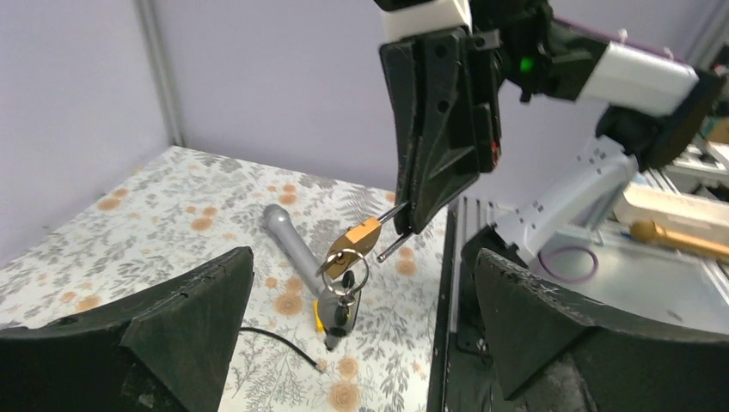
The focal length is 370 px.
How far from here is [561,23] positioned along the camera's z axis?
0.32 metres

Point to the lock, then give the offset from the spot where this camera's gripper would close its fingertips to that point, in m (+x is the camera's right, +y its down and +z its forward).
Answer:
(360,238), offset (-0.001, -0.005, 0.031)

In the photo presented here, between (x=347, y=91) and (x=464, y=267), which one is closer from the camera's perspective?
(x=464, y=267)

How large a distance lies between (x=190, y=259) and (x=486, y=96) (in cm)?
57.4

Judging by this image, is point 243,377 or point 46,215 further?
point 46,215

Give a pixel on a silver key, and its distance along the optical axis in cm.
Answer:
[327,263], 17.9 cm

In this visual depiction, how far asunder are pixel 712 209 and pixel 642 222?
192 mm

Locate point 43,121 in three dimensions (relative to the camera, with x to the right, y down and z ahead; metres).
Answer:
(-0.551, -0.151, 0.624)

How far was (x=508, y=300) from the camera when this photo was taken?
114 millimetres

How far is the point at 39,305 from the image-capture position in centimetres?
54.9

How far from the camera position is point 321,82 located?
2.592 feet

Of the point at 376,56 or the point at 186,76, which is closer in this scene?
the point at 376,56

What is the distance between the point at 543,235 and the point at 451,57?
36.8cm

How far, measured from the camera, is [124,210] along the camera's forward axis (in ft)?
2.40

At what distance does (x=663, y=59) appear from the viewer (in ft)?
1.27

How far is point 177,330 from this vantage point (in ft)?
0.30

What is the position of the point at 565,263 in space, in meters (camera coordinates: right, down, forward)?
(0.394, 0.105, 0.728)

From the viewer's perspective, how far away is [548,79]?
12.49 inches

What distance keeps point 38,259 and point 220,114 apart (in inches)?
18.34
